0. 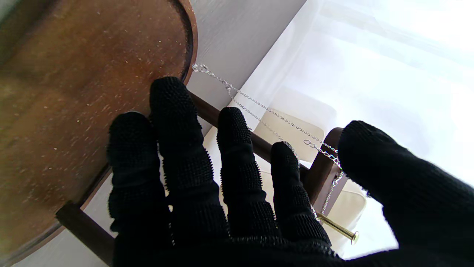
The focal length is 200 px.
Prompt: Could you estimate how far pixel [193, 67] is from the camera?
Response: Estimated at 21.0 centimetres.

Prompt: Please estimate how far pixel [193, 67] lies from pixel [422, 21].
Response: Somewhere around 50.6 centimetres.

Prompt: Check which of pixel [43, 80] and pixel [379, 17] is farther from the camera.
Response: Pixel [379, 17] is the more distant one.

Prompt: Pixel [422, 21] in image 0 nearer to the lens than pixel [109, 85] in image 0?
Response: No

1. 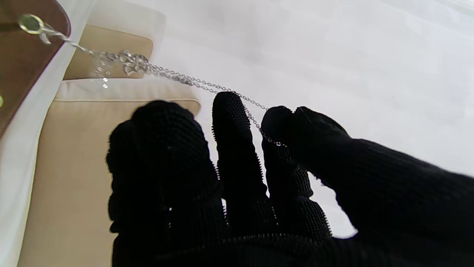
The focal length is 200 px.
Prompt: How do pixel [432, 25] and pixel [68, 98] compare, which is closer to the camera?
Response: pixel [68, 98]

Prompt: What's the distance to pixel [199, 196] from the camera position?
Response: It's 7.8 centimetres away.

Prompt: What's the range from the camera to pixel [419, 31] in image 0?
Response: That's 40.1 centimetres.

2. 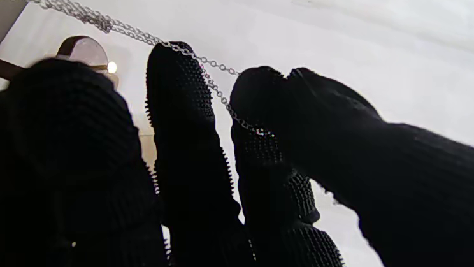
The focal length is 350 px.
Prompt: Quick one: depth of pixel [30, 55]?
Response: Estimated at 47.4 centimetres.

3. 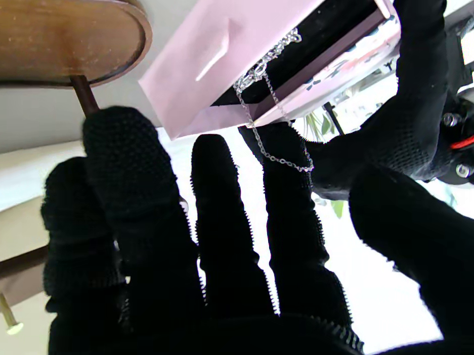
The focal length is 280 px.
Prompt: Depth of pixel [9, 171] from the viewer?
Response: It's 36.2 centimetres away.

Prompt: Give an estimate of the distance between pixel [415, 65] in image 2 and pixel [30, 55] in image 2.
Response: About 65.2 centimetres.

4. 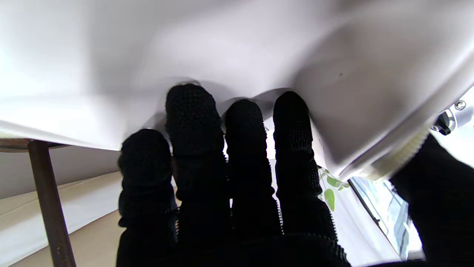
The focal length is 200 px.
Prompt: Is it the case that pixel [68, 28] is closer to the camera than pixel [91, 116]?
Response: Yes

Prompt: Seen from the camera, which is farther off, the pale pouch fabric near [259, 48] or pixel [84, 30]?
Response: That would be the pale pouch fabric near [259, 48].

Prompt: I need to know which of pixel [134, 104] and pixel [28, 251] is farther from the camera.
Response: I think pixel [28, 251].

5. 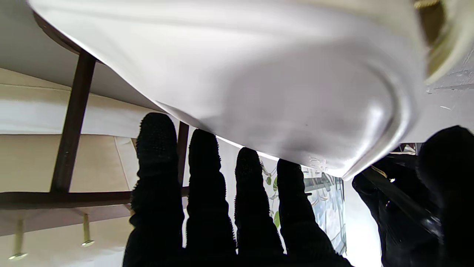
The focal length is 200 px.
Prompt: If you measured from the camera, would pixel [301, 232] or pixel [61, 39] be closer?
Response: Going with pixel [301, 232].

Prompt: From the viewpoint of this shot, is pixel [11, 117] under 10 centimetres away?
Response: No

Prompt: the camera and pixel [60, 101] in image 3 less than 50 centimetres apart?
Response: Yes

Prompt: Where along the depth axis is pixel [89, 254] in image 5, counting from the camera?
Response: I'd say 34.2 centimetres.

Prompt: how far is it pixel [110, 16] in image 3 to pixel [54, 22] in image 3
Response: Roughly 4.1 centimetres.

